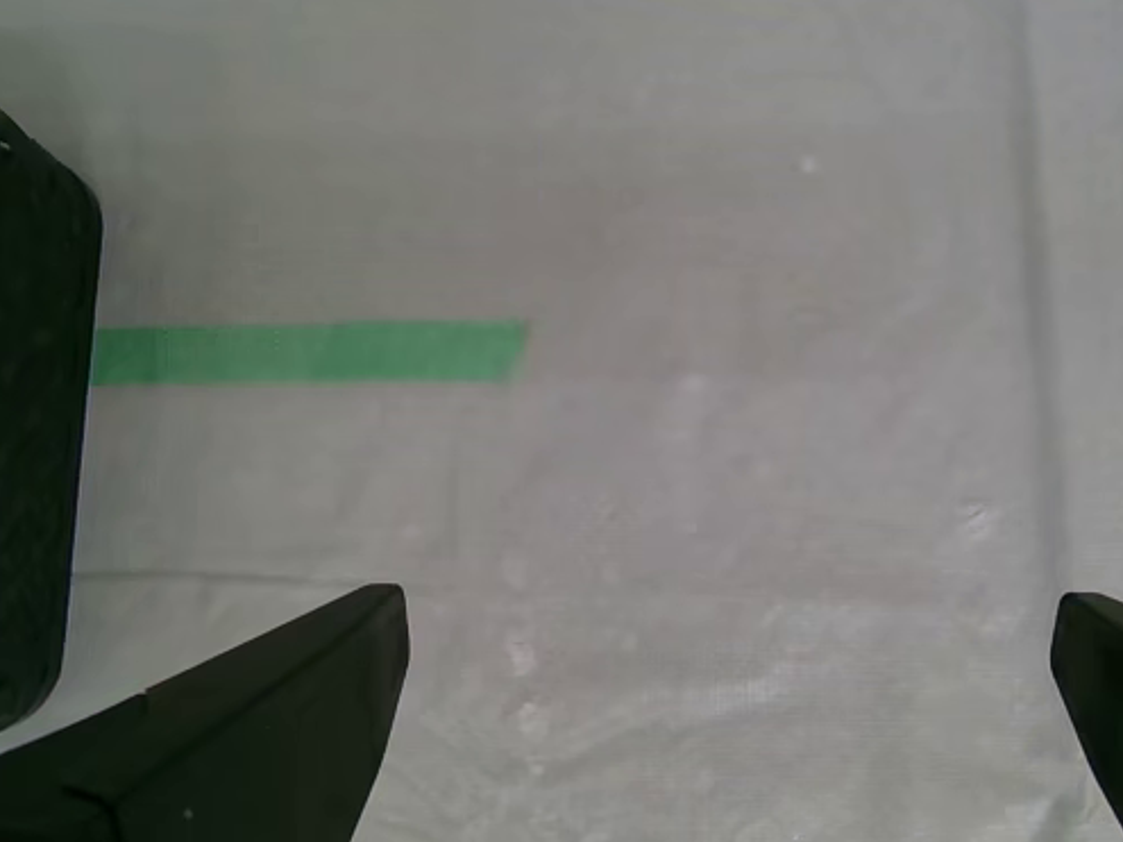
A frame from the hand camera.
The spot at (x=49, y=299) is one inch above the table.
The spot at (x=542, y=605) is zero inches above the table.
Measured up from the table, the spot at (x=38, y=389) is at one inch.
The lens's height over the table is eleven inches.
